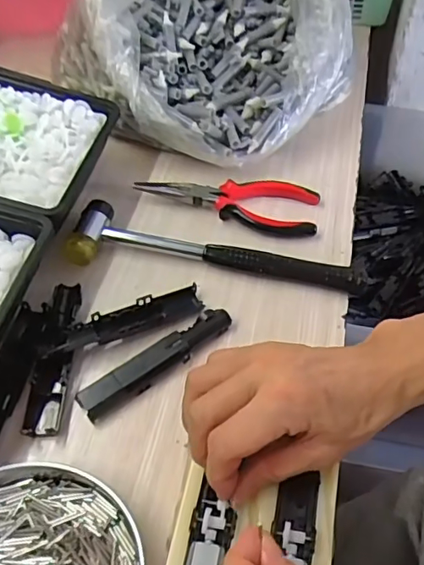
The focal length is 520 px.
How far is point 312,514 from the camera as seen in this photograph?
292 millimetres

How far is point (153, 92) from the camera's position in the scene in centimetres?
47.4

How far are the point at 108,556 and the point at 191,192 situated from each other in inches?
11.44

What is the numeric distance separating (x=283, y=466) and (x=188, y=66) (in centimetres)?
38.6

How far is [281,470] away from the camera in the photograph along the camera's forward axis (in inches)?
11.23

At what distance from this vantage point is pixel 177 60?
0.489 meters

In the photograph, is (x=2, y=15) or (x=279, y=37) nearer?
(x=279, y=37)

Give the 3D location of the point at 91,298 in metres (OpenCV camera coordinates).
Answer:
(-0.094, 0.013, 0.431)

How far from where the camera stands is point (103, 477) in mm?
332

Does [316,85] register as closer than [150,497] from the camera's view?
No

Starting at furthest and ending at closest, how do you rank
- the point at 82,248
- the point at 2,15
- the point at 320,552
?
the point at 2,15, the point at 82,248, the point at 320,552

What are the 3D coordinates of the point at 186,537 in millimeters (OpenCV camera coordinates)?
(-13, 143, 289)

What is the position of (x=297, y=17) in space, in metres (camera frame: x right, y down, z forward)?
(0.084, -0.255, 0.511)

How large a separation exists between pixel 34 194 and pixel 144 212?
94 mm

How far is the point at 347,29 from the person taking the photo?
0.493 metres

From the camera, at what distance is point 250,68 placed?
0.523m

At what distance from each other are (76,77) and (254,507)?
42.6 cm

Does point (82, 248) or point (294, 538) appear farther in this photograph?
point (82, 248)

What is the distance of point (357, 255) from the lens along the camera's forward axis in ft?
2.186

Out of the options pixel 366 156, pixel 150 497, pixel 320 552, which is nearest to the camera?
pixel 320 552

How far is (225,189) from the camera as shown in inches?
18.29

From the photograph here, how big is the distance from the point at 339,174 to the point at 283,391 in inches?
11.72

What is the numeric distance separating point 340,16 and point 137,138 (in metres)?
0.224
